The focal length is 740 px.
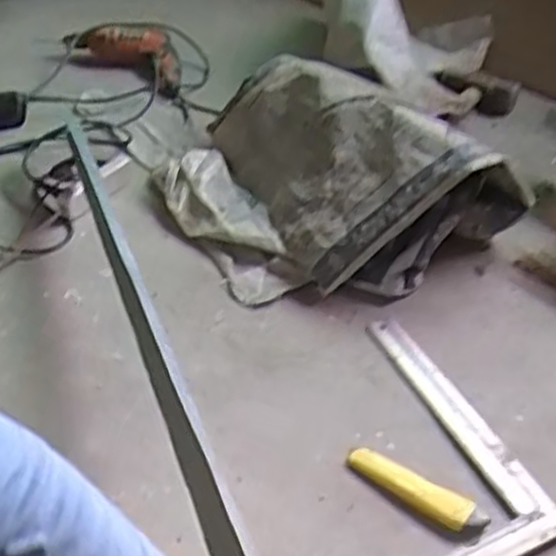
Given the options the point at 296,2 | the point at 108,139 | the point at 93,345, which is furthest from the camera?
the point at 296,2

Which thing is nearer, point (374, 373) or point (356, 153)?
point (374, 373)

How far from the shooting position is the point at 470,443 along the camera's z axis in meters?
0.804

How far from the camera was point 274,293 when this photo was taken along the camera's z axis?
1007 millimetres

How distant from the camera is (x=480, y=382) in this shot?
869mm

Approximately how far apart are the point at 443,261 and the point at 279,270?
239mm

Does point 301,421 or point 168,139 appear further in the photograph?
point 168,139

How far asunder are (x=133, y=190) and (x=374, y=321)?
473mm

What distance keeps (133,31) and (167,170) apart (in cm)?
47.7

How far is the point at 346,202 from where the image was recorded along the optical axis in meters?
1.017

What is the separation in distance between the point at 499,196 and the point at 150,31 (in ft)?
2.735

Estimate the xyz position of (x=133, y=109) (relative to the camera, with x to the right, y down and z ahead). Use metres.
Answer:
(-0.273, -0.320, 1.435)

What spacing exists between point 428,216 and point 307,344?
24.9cm

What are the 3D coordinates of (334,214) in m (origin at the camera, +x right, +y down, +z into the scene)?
(0.078, -0.087, 1.018)

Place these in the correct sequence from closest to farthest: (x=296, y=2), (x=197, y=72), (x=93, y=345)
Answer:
(x=93, y=345) < (x=197, y=72) < (x=296, y=2)

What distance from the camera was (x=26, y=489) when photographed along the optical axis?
32.5 centimetres

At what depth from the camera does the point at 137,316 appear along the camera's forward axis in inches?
32.13

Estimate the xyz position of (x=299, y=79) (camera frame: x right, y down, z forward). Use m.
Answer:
(0.035, -0.311, 1.174)

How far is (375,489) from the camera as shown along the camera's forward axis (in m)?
0.770

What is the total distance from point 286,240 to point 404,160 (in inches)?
7.66

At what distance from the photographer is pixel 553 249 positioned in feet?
3.503

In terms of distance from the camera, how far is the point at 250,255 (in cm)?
104.7

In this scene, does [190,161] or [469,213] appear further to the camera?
[190,161]
